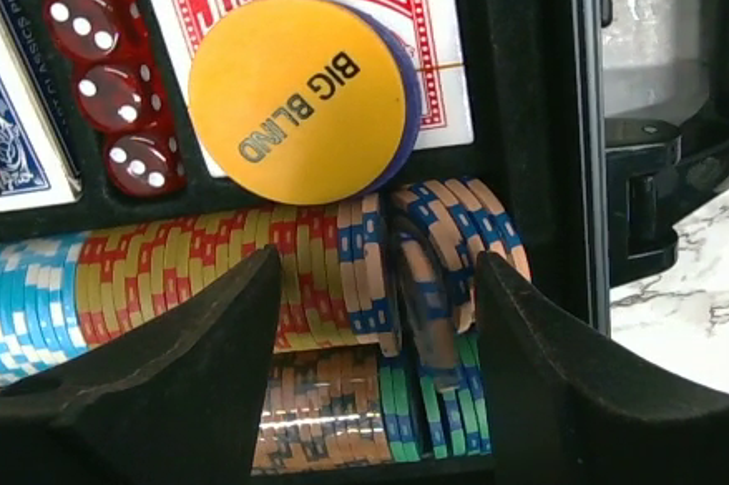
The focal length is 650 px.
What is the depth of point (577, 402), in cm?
6.4
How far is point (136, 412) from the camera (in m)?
0.07
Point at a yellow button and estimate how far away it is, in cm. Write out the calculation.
Pixel: (298, 110)
Edges: (190, 100), (404, 100)
Apparent span = 404 − 190 = 214 px
Actual span ≈ 4.7 cm
Distance = focal length × actual span / apparent span = 650 × 4.7 / 214 = 14.3 cm
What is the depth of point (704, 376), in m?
0.22
